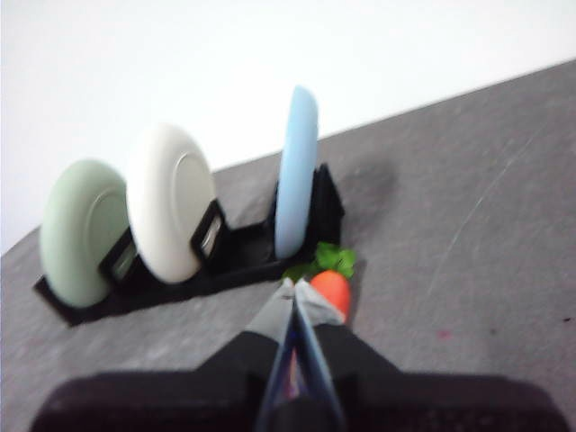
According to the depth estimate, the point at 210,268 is 50.5 centimeters from the camera.
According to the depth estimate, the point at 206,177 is 53.0 centimeters from the camera.
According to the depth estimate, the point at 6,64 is 81.0 centimeters from the camera.
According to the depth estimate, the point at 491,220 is 42.4 centimeters from the camera.
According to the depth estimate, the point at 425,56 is 69.6 centimeters from the camera.
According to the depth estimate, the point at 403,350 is 33.7 centimeters from the camera.
